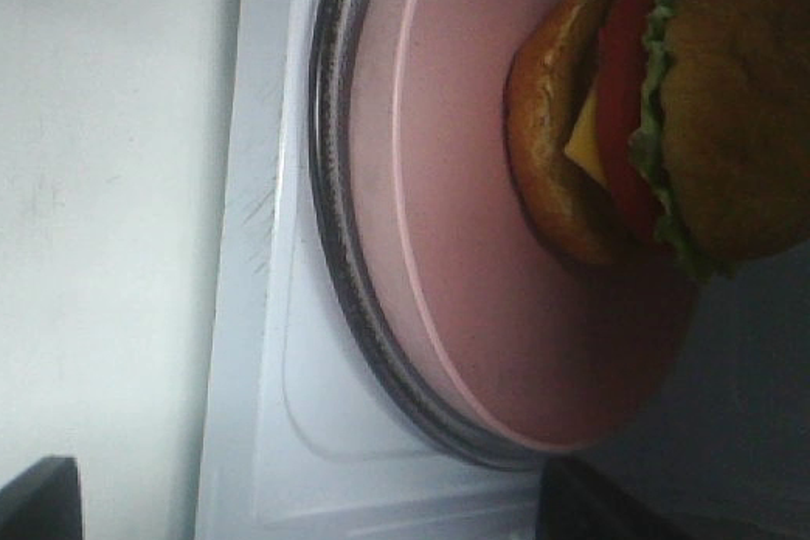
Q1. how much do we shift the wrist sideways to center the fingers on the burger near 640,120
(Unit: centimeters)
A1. 10.4 cm right

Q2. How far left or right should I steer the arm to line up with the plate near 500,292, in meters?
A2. 0.071 m right

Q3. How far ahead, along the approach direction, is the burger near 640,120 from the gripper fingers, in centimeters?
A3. about 14.2 cm

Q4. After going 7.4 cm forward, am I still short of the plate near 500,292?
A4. yes

